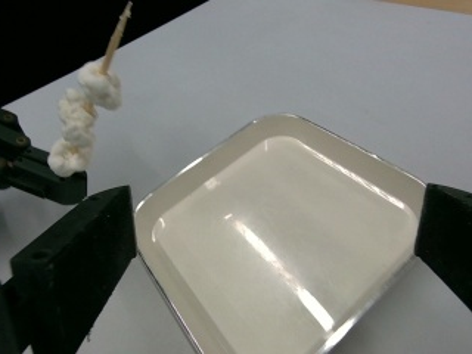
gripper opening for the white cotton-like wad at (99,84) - 1.6cm
